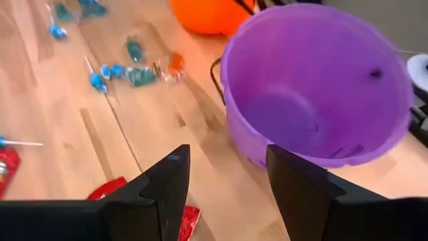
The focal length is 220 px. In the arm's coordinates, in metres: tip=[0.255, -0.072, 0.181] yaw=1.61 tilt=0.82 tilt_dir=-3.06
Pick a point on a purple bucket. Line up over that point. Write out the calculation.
Purple bucket: at (314, 87)
Where the gripper would land: (228, 198)
Error right in the image: about 0.126 m
Error up in the image: about 0.143 m
Image right, in the arm's axes = (cos(yaw), sin(yaw)) = (cos(1.61), sin(1.61)) = (-0.039, 0.999)
Image up, in the arm's axes = (-sin(yaw), cos(yaw)) = (-0.999, -0.039)
Move = error right * image right + error up * image up = 0.126 * (-0.039, 0.999) + 0.143 * (-0.999, -0.039) = (-0.148, 0.120) m
Goal = tip + move = (0.255, -0.072) + (-0.148, 0.120) = (0.107, 0.048) m
Distance to move = sqrt((-0.148)^2 + 0.120^2) = 0.191 m
Lined up to begin with (within 0.02 m)? 0.191 >= 0.02, so no
